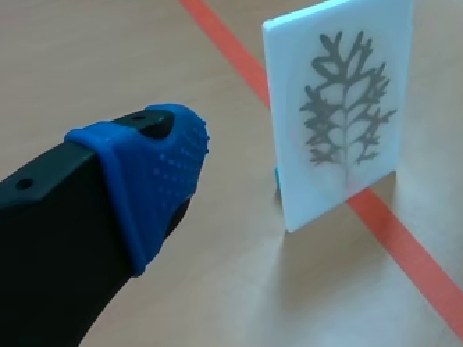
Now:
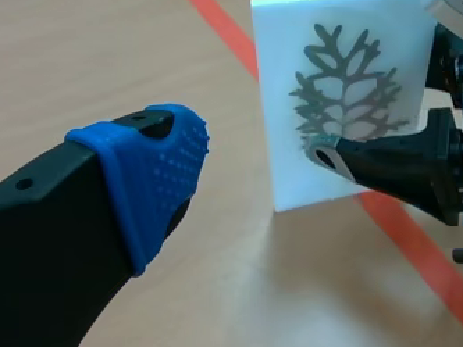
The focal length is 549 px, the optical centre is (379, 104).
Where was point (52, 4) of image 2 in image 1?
[55, 21]
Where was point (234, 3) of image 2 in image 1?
[236, 19]
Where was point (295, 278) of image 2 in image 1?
[296, 295]
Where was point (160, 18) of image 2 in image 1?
[163, 35]
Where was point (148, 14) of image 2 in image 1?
[150, 31]
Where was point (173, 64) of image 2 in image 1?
[175, 80]
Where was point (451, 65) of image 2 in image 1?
moved
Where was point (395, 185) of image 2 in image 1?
moved
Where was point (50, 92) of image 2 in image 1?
[53, 108]
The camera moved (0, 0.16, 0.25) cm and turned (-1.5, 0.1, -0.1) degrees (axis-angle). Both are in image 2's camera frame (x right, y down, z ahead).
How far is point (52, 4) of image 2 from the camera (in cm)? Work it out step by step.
Same point in image 1: (55, 21)
Lens distortion: too large to triangulate
Estimated depth ~ 49.1 cm
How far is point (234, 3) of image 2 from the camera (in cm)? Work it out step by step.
Same point in image 1: (236, 19)
Lens distortion: small
Without the rotation = (236, 19) rotated by (1.5, -0.1, 0.1) degrees = (235, 4)
Parallax in x = 235 - 234 = 1 px, too small to triangulate
Estimated depth ~ 50.8 cm
